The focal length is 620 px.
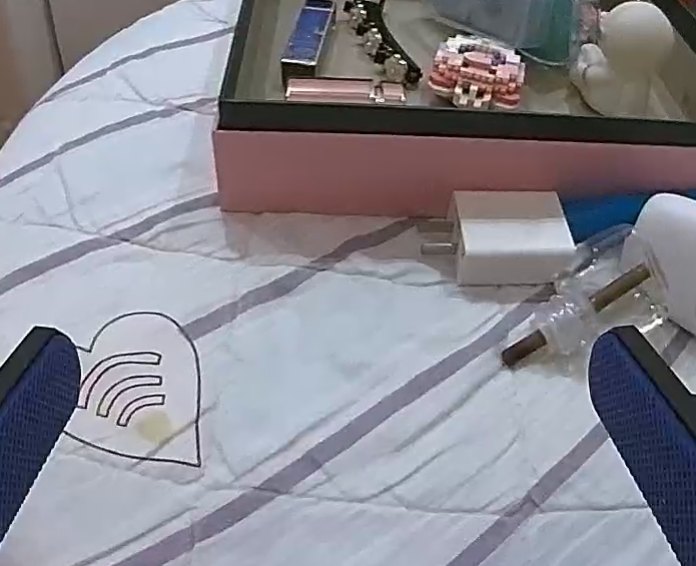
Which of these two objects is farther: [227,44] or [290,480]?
[227,44]

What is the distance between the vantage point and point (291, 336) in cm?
23.5

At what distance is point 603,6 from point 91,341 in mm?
426

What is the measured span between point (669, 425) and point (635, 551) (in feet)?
0.44

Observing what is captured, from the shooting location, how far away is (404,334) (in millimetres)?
240

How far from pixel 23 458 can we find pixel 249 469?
0.12m

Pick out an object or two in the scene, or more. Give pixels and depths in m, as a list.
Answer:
- bed (344, 547): 0.186 m
- pink box (485, 176): 0.263 m

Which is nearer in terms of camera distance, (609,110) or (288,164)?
(288,164)

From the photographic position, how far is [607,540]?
18.9 centimetres

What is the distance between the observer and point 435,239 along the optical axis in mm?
272

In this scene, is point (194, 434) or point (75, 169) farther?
point (75, 169)

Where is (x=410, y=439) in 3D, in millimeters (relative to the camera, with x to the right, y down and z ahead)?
(22, 55, 212)

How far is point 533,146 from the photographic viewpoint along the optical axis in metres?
0.25

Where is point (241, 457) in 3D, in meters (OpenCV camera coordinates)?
(-0.035, 0.060, 0.202)

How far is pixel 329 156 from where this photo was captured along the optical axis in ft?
0.83

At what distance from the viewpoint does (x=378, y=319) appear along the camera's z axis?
0.798ft

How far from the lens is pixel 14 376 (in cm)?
9.3

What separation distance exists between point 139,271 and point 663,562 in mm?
231
